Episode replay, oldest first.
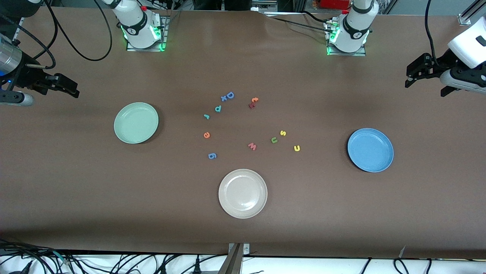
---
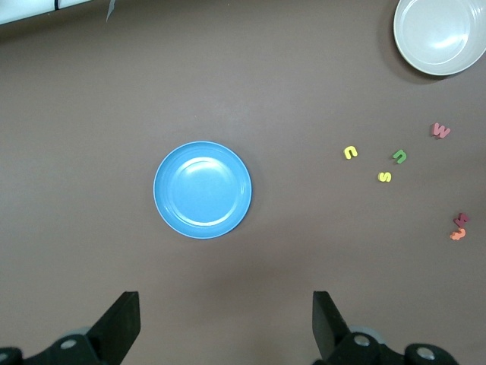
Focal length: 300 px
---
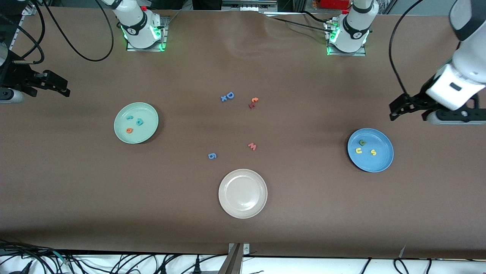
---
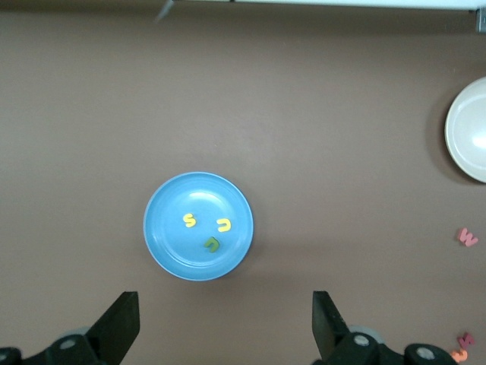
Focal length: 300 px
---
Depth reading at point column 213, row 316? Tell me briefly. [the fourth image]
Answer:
About 22.0 in.
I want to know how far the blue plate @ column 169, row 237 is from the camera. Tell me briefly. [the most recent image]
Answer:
Roughly 21.6 in.
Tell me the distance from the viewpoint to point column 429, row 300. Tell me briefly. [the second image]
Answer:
Depth: 25.2 in.
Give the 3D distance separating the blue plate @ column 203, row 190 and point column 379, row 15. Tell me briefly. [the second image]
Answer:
Roughly 19.9 in in a straight line.
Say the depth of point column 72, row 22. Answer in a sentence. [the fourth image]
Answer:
The camera is 21.7 in from point column 72, row 22.
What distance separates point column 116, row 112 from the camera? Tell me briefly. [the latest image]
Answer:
About 21.8 in from the camera.
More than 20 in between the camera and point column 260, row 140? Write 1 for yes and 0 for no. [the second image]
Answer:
1
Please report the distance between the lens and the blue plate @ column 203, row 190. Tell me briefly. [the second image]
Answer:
24.0 in, roughly.
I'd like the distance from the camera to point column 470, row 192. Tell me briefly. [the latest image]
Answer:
22.0 in.
